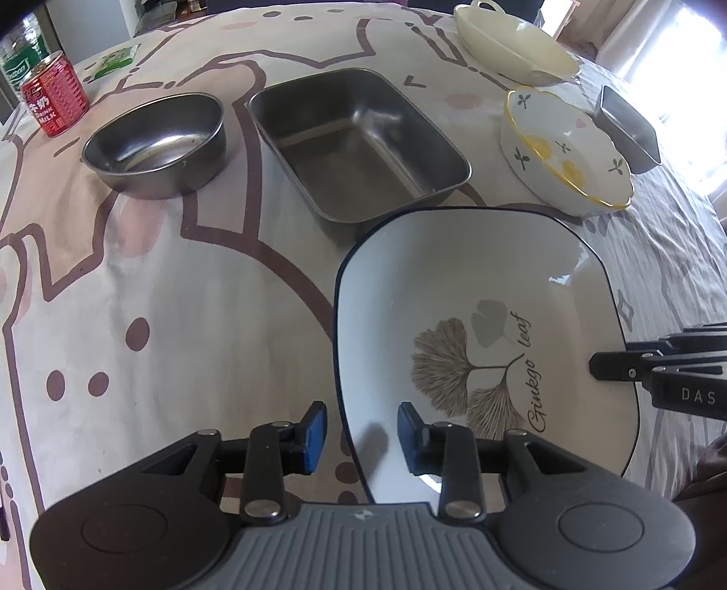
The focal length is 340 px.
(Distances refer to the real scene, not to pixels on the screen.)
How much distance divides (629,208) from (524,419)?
29.1 centimetres

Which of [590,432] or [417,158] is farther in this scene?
[417,158]

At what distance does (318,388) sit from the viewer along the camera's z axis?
0.629ft

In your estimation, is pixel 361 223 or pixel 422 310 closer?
pixel 361 223

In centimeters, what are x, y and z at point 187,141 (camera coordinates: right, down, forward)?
(-14.5, -15.8, 22.3)

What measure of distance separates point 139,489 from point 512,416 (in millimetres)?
201

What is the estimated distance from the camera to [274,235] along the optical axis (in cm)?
21.3

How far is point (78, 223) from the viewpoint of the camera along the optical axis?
0.195 meters

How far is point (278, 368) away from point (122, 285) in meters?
0.127

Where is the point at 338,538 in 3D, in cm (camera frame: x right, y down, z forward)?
(-0.4, 3.7, 5.2)

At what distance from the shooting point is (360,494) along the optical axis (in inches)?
7.02

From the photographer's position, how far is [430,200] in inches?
7.30

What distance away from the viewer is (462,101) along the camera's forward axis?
28.0 cm

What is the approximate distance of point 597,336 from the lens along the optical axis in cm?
20.0

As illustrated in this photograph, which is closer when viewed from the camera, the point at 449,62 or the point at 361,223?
the point at 361,223

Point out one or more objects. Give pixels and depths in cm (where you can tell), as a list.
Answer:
- square white plate (477,282): 21.9 cm
- round steel bowl (154,140): 21.0 cm
- rectangular steel tray (358,140): 24.2 cm
- cream dish (513,41)
- red can (54,100)

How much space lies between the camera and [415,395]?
0.626 ft

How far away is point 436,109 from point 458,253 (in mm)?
175
